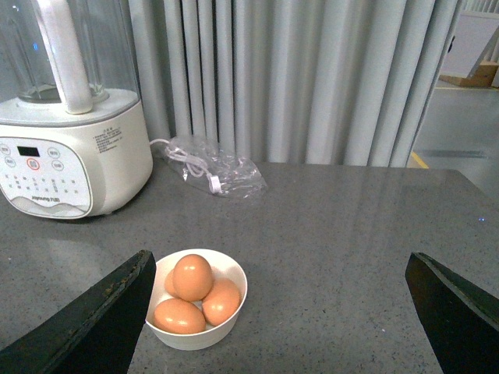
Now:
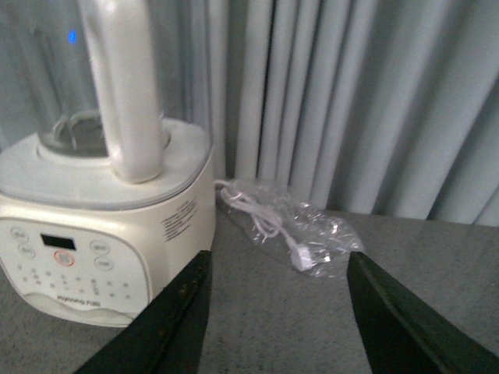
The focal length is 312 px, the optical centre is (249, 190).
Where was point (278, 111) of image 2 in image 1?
[198, 81]
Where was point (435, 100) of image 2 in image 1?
[315, 67]
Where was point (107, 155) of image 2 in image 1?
[60, 102]
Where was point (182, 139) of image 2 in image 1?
[118, 97]
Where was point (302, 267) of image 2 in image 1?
[213, 189]
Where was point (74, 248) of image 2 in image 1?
[38, 155]
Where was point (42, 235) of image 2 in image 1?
[18, 147]
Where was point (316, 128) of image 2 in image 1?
[228, 93]
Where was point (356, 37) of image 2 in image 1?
[241, 22]
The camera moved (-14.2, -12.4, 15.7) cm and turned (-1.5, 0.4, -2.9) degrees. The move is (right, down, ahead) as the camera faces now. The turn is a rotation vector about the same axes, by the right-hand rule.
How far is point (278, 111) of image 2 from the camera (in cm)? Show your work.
Match in image 1: (198, 81)
Lens distortion: small
Corrected for the turn = (198, 81) rotated by (1.5, -0.4, 2.9) degrees = (201, 69)
Parallax in x = 201 - 278 = -77 px
Pixels from centre = 201 - 249 = -48 px
Depth = (focal length * move right - pixels from centre * move ahead) / parallax = (312 * (-14.2) - (-48) * 15.7) / (-77) = (-4430.4 - (-753.6)) / (-77) = -3676.8 / (-77) = 47.8 cm
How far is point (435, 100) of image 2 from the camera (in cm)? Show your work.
Match in image 1: (315, 67)
Lens distortion: small
Corrected for the turn = (315, 67) rotated by (1.5, -0.4, 2.9) degrees = (320, 61)
Parallax in x = 320 - 435 = -115 px
Pixels from centre = 320 - 249 = 71 px
Depth = (focal length * move right - pixels from centre * move ahead) / parallax = (312 * (-14.2) - 71 * 15.7) / (-115) = (-4430.4 - 1114.7) / (-115) = -5545.1 / (-115) = 48.2 cm
